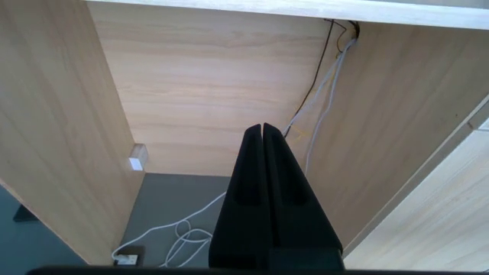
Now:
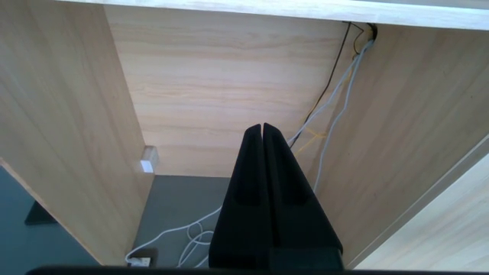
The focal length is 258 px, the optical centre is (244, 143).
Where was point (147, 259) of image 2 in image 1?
[135, 256]
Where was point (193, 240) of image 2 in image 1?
[181, 237]
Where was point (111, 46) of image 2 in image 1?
[96, 43]
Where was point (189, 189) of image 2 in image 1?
[179, 187]
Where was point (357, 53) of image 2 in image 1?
[341, 51]
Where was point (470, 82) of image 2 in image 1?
[438, 80]
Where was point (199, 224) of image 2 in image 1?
[187, 221]
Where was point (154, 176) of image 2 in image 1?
[145, 174]
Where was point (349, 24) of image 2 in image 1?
[332, 23]
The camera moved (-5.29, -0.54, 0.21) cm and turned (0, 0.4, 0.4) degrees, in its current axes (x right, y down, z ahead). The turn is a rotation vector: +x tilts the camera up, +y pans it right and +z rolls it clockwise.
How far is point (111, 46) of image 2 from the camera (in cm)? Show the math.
In image 1: (96, 43)
Lens distortion: small
Without the rotation = (96, 43) rotated by (0, -0.4, -0.4) degrees = (93, 44)
Parallax in x = 93 - 111 = -18 px
Pixels from centre = 93 - 244 = -151 px
Depth = (focal length * move right - pixels from centre * move ahead) / parallax = (258 * (-5.29) - (-151) * 0.21) / (-18) = (-1364.82 - (-31.71)) / (-18) = -1333.11 / (-18) = 74.1 cm
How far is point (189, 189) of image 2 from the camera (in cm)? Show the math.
In image 1: (179, 187)
Lens distortion: small
Without the rotation = (179, 187) rotated by (0, -0.4, -0.4) degrees = (177, 188)
Parallax in x = 177 - 189 = -12 px
Pixels from centre = 177 - 244 = -67 px
Depth = (focal length * move right - pixels from centre * move ahead) / parallax = (258 * (-5.29) - (-67) * 0.21) / (-12) = (-1364.82 - (-14.07)) / (-12) = -1350.75 / (-12) = 112.6 cm
